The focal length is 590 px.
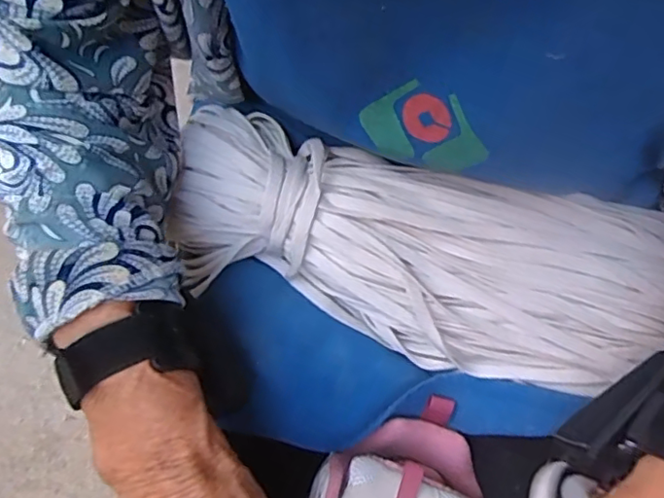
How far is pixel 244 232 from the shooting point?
1.147 ft

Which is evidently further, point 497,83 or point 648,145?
point 648,145

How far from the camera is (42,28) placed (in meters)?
0.26

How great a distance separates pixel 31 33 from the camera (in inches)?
9.99

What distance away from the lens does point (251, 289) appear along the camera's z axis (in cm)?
36.3

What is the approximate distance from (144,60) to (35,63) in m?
0.06

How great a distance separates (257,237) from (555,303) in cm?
17.9

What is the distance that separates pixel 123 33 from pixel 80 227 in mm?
106

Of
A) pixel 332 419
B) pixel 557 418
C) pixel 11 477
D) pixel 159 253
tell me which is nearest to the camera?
pixel 159 253

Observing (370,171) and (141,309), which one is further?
(370,171)

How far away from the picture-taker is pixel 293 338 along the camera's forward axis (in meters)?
0.37

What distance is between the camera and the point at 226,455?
0.27 metres

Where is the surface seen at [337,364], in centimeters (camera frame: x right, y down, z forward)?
(0.4, 7.4, 37.4)

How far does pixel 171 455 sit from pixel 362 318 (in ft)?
0.53

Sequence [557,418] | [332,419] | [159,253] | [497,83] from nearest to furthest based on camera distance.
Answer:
[497,83] < [159,253] < [557,418] < [332,419]

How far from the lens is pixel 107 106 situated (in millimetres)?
286

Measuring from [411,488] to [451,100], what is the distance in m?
0.21

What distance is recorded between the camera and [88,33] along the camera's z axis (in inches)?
10.67

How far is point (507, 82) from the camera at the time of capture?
0.25 meters

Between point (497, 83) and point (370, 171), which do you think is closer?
point (497, 83)

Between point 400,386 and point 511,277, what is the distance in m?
0.10

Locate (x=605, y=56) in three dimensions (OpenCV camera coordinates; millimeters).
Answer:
(104, -73, 219)

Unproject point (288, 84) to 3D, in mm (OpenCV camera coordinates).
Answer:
(-21, -81, 292)
